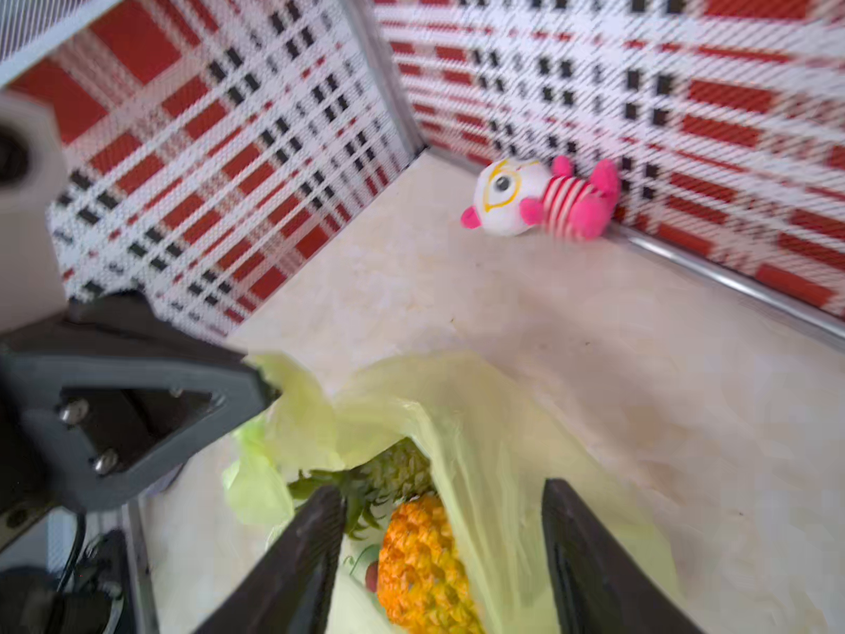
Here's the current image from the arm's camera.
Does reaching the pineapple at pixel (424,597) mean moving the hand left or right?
left
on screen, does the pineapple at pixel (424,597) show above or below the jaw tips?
below
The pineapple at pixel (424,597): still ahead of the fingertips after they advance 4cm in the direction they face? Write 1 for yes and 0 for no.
1
